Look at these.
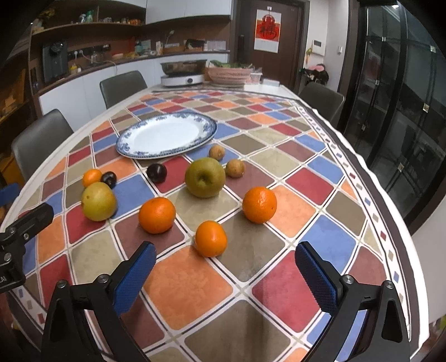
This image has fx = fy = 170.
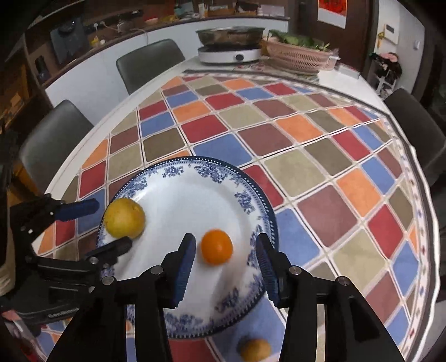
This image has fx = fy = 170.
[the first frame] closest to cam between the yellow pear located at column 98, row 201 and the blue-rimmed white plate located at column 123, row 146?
the yellow pear

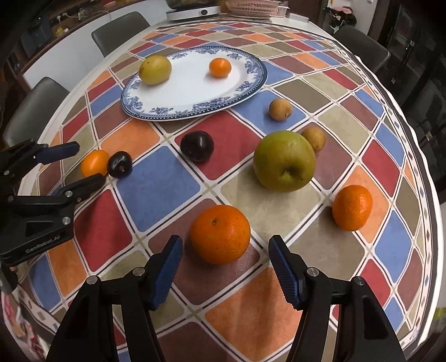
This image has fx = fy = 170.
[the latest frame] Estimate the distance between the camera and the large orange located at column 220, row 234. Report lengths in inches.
4.0in

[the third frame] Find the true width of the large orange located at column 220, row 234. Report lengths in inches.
1.5in

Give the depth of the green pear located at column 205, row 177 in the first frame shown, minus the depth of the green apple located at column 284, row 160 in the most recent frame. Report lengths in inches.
3.2in

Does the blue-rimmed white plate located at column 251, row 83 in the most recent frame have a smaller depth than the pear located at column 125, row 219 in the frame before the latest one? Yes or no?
no

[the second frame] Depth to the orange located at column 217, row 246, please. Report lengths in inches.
5.8in

